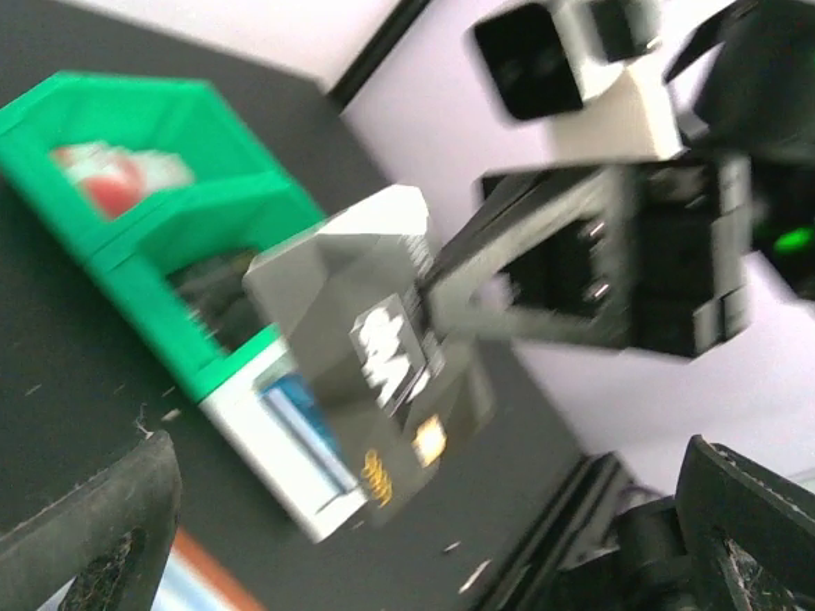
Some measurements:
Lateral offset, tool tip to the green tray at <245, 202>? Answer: Around 15.5 cm to the left.
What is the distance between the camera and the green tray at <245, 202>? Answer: It's about 44.7 cm away.
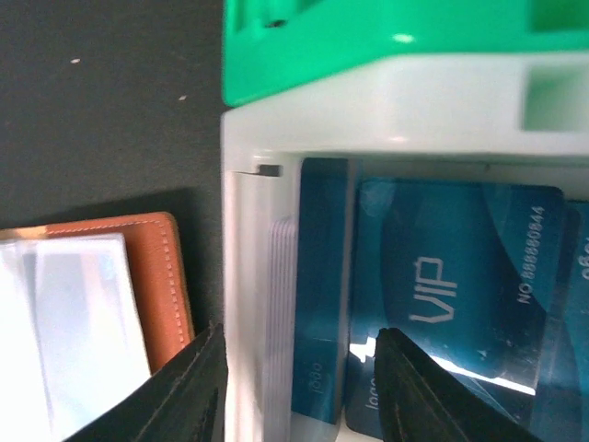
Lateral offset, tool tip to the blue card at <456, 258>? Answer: Around 4.4 cm to the right.
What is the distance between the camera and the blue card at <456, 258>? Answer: It's about 10.1 cm away.
